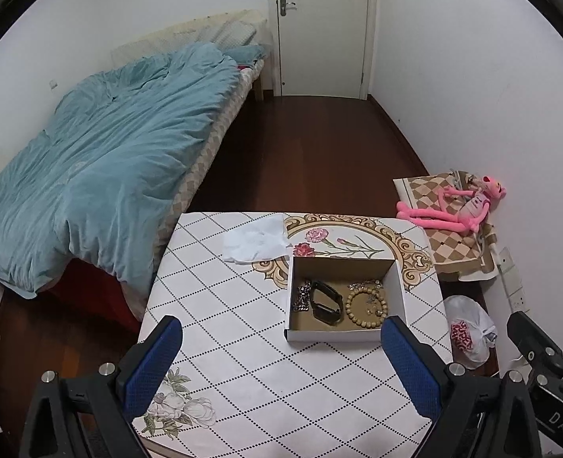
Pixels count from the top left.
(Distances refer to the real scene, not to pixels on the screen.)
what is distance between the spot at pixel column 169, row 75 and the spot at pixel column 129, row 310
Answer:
Best guess: 1.373 m.
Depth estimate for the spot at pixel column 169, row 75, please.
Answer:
Its depth is about 1.163 m.
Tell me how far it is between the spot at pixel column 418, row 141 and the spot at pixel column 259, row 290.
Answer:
Around 1.429 m.
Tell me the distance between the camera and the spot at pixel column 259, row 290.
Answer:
It's about 0.411 m away.
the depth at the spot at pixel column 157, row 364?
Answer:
Roughly 0.078 m.
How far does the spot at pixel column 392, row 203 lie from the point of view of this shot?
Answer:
Approximately 1.180 m.
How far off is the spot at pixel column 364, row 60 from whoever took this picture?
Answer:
Depth: 1.771 m.
